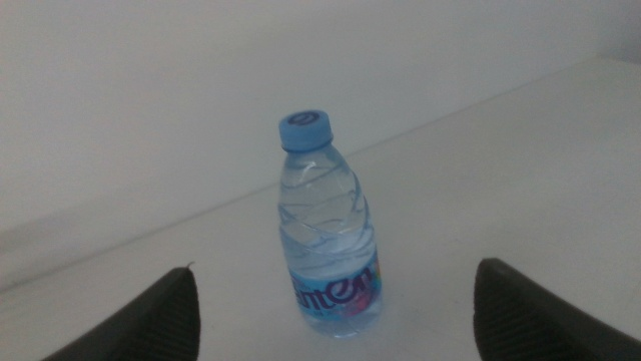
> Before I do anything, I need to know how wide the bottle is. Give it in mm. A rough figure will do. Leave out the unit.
59
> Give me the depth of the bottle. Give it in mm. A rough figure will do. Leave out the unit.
276
